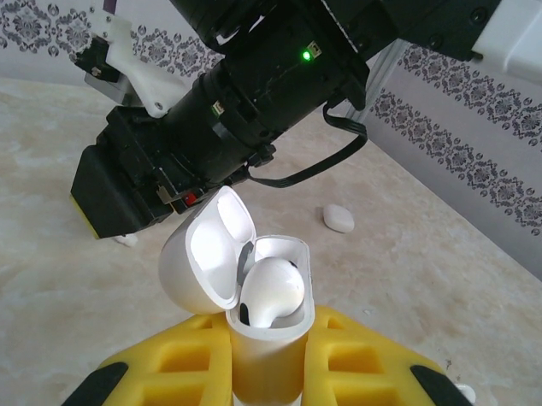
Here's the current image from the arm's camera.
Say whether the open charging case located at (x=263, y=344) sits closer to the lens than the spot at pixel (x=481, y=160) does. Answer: Yes
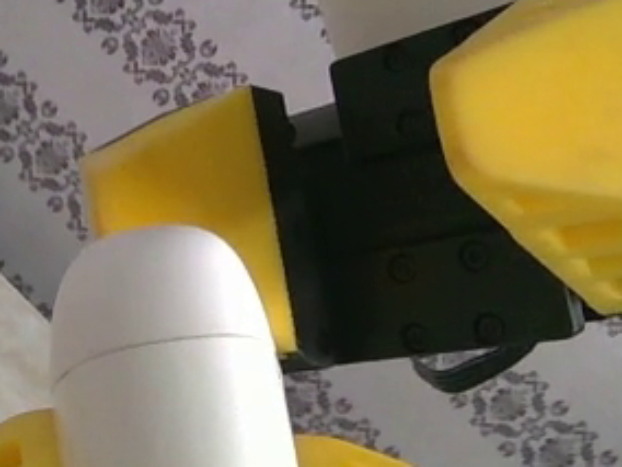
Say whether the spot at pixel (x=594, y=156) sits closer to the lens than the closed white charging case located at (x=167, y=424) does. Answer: No
